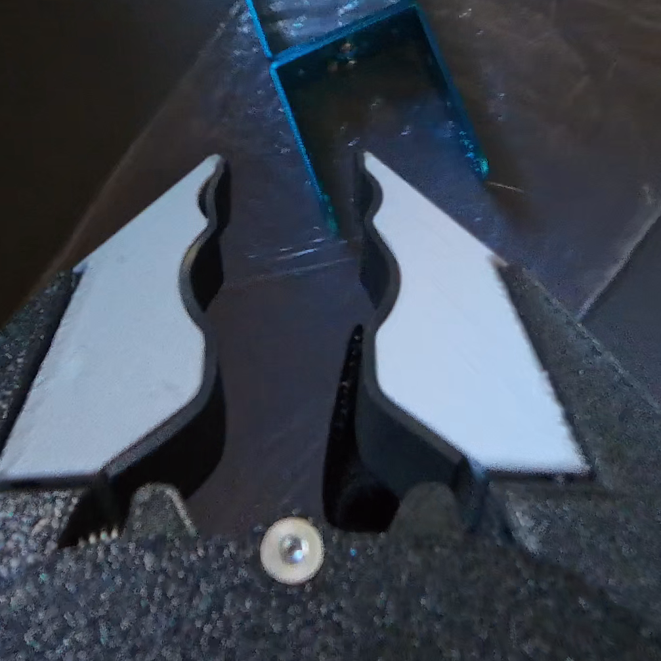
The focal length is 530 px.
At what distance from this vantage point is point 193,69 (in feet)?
0.655

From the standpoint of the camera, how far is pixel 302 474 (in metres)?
0.208

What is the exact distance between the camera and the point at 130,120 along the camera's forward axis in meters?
0.206

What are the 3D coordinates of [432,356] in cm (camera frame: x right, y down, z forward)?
(1.4, 0.2, 8.0)

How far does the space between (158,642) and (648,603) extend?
0.152ft

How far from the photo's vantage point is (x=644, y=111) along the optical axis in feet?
0.580

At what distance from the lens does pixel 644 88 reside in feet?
0.578

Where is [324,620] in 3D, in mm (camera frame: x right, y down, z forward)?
(-1, 24, 54)

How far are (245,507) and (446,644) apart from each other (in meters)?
0.168

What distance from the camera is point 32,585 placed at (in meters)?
0.054

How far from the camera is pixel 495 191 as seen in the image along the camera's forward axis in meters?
0.187

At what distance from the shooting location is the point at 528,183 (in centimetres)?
18.5

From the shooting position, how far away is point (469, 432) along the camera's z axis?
7.2 cm

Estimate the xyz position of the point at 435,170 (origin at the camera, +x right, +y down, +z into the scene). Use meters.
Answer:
(0.039, -0.061, 0.190)
